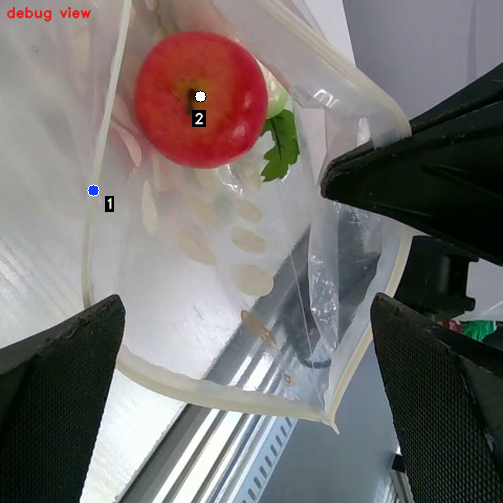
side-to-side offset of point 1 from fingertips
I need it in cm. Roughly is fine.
9 cm left
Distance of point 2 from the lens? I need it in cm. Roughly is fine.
24 cm
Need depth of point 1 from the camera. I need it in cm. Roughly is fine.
24 cm
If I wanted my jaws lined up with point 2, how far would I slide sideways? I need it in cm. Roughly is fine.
3 cm left
